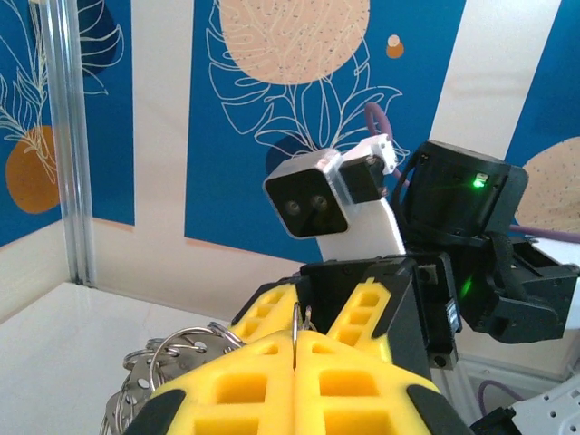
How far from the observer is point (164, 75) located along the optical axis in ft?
2.056

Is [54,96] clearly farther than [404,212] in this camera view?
Yes

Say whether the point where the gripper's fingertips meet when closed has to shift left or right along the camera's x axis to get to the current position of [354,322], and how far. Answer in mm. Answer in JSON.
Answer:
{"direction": "right", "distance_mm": 25}

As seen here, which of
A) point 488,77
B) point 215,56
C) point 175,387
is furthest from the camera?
point 215,56

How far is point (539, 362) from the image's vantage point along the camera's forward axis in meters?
0.674

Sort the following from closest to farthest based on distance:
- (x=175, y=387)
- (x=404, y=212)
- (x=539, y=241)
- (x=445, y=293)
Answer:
(x=175, y=387), (x=445, y=293), (x=404, y=212), (x=539, y=241)

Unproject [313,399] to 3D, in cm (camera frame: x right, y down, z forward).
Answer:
(0.4, 3.1, 6.1)

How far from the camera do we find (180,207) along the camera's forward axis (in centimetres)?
70.9

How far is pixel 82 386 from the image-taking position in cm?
51.9

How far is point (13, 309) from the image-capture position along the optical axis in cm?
64.6

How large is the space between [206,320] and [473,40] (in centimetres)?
65.7

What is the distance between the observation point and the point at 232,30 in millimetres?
581

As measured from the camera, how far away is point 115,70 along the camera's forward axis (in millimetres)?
638

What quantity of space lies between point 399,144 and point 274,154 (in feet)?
0.707

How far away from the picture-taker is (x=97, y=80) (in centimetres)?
65.1

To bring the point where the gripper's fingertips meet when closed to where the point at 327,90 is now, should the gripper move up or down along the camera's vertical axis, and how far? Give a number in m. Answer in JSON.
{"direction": "up", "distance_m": 0.244}

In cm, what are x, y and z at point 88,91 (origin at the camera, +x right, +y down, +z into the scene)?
(-37.8, -23.6, 66.1)

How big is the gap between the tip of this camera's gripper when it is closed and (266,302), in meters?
0.099

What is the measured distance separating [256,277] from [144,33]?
490 millimetres

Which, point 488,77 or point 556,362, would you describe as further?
point 556,362

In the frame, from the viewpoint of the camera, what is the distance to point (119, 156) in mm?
696

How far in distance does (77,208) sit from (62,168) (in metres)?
0.089

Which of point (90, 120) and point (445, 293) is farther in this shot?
point (90, 120)

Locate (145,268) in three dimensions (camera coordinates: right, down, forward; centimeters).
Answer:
(-31.7, 11.3, 77.5)

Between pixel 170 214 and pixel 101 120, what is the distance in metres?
0.220

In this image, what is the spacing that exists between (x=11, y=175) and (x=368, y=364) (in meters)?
0.719

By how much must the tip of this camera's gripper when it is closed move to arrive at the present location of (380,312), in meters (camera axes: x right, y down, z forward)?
(0.035, 0.004, 0.050)
